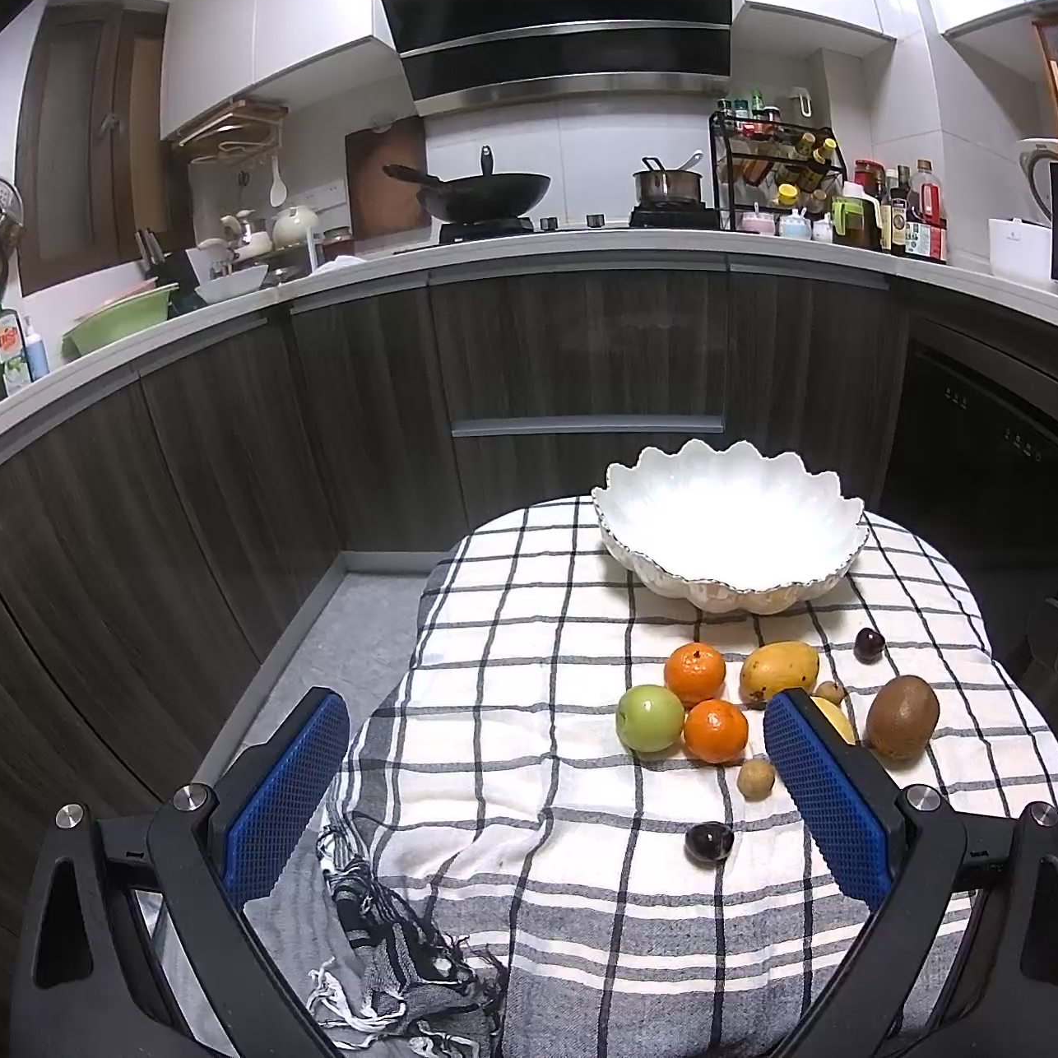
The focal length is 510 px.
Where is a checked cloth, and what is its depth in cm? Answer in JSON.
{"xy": [490, 792], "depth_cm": 31.5}
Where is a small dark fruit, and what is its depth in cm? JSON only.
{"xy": [710, 840], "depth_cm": 25.2}
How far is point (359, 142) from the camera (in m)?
1.119
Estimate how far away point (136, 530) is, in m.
0.625
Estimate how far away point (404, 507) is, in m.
1.223
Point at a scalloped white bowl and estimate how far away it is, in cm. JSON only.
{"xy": [737, 528], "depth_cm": 55.8}
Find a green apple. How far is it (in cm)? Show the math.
Position in the image: (651, 714)
Edge pixels: (615, 718), (684, 718)
Span in pixels = 684 - 615 = 69 px
True span ≈ 4.6 cm
Distance = focal length * true span / span in pixels = 510 * 4.6 / 69 = 34.0 cm
